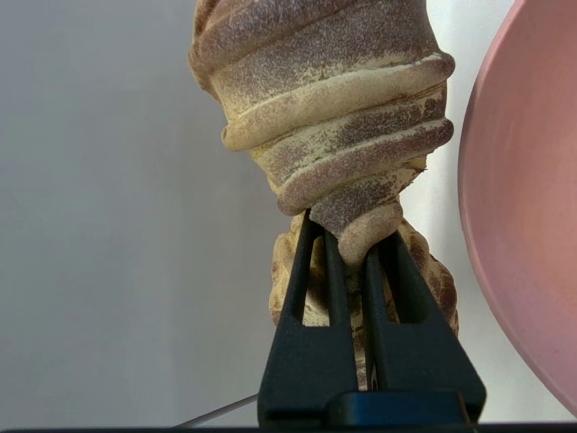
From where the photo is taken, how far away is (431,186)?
208 mm

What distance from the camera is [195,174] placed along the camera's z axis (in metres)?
0.35

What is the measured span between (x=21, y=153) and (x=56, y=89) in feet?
0.18

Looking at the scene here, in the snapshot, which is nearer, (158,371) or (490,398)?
(490,398)

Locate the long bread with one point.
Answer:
(332,115)

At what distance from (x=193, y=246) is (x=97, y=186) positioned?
9.1 cm

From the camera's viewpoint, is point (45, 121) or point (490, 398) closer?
point (490, 398)

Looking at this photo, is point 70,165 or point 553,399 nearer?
point 553,399

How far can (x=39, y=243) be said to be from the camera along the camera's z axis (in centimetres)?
30.7

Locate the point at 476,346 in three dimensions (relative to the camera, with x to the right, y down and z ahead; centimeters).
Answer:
(9.6, 6.6, 18.9)

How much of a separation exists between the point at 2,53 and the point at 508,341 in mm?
373

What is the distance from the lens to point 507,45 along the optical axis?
108mm

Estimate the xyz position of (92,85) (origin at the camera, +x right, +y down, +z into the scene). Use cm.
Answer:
(-15.3, -10.3, 31.7)

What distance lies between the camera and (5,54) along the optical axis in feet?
0.96

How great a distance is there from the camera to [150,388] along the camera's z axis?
13.48 inches

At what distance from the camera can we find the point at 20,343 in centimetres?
30.4

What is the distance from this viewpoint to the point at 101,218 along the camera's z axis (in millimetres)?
324

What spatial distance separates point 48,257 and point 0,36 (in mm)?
161
